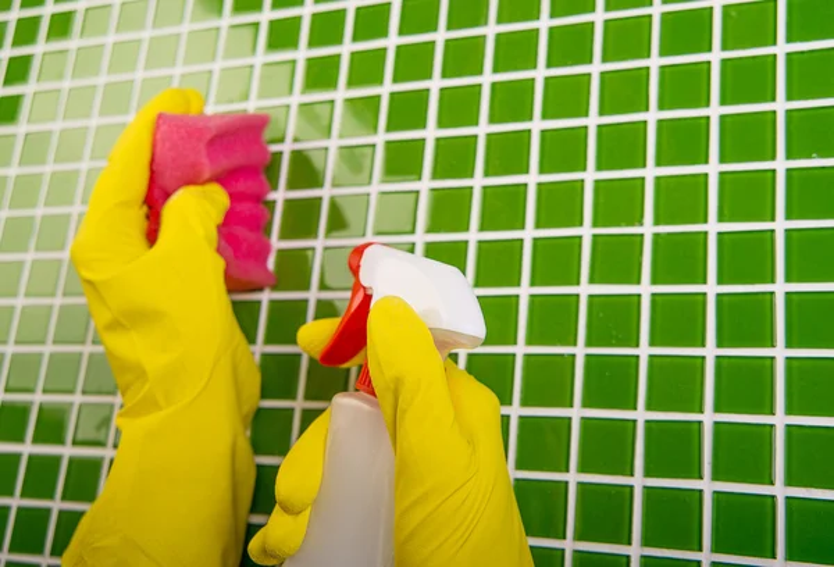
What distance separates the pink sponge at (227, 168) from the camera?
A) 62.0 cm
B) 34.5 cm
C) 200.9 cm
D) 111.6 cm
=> A) 62.0 cm
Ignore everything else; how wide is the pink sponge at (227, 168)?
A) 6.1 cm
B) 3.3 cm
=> A) 6.1 cm
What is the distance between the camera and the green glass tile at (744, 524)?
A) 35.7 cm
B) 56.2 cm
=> B) 56.2 cm
